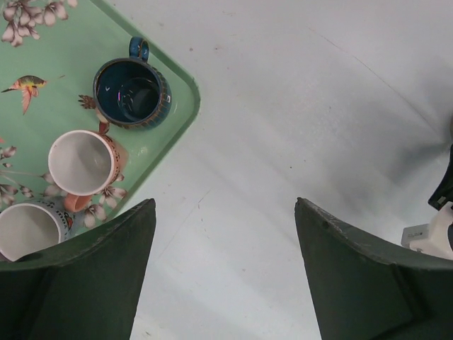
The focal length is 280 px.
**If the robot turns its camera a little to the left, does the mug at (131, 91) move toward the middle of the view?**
yes

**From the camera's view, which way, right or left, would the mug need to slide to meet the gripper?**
right

